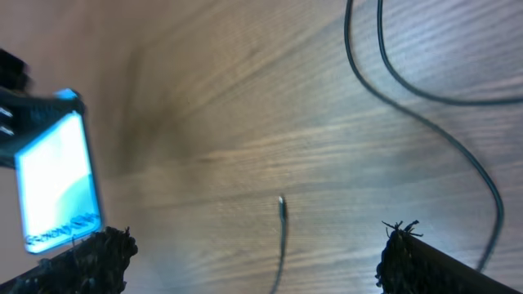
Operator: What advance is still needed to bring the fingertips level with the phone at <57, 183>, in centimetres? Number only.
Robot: 15.1
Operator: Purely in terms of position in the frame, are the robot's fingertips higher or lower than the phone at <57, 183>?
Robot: lower
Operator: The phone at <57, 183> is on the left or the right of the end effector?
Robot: left
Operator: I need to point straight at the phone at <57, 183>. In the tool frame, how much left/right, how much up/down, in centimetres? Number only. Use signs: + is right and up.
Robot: (-20.3, -7.2)
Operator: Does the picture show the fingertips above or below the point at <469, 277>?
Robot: above
